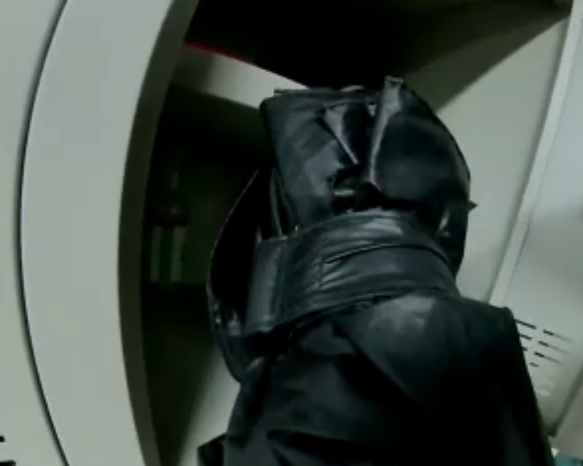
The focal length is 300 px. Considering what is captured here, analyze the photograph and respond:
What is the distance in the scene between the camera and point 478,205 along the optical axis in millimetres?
254

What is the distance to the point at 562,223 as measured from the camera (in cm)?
18.5

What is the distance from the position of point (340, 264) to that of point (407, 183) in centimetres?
4.3

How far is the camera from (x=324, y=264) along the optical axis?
110 mm

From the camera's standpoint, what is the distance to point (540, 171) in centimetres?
20.2

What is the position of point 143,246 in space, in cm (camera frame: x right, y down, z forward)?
(-18.4, 1.0, 39.7)

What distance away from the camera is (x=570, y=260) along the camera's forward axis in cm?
17.5

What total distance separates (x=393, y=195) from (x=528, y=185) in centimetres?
18.2

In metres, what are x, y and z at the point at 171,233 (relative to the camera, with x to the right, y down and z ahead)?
(-0.151, -0.004, 0.408)

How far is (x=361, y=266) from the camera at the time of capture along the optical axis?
0.340 ft

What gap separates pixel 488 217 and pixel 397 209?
0.619ft

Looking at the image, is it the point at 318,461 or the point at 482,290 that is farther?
the point at 482,290

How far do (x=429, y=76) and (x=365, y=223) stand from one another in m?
0.331

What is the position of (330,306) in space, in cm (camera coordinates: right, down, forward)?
(1.2, 2.4, 10.0)

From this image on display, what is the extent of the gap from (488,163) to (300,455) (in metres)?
0.290

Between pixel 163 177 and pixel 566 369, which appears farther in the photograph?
pixel 163 177

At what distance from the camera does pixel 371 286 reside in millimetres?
98

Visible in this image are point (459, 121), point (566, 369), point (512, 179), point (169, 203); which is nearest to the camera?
point (566, 369)

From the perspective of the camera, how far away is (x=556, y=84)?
7.73 inches

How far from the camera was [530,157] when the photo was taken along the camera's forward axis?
0.702 ft

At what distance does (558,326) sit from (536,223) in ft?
0.308

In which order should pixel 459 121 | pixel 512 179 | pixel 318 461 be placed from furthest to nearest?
pixel 459 121 → pixel 512 179 → pixel 318 461

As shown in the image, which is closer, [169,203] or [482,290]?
[482,290]
